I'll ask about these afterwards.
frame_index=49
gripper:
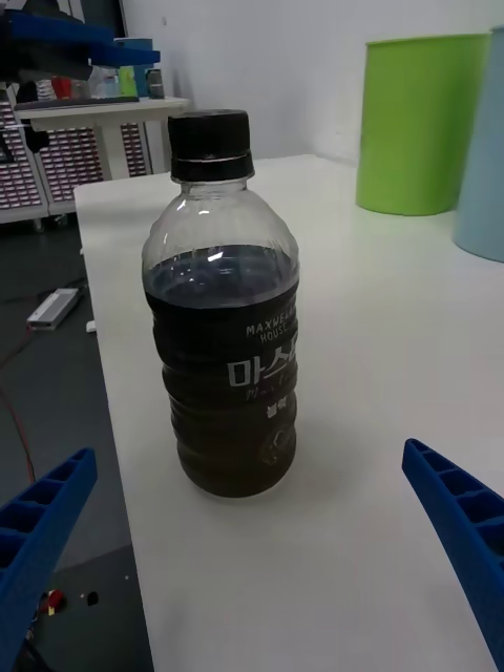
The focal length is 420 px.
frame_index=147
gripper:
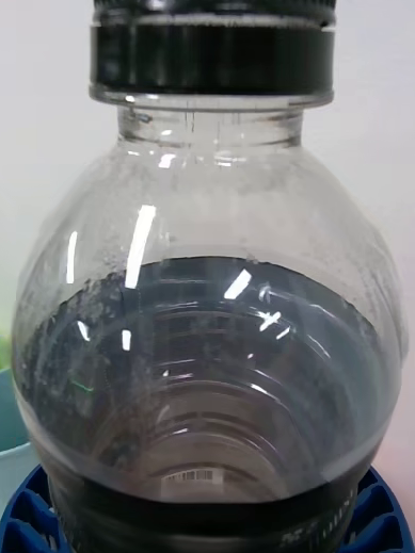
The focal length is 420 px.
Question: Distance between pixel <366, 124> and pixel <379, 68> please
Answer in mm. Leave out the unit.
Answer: 33

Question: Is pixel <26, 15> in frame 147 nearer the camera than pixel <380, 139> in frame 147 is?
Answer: No.

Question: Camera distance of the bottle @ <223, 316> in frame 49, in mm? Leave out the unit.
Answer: 157

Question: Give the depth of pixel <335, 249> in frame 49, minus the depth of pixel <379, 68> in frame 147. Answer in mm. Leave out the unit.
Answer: 249

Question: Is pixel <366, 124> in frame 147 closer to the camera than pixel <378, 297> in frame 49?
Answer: Yes.

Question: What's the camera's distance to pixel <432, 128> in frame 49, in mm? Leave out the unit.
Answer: 554

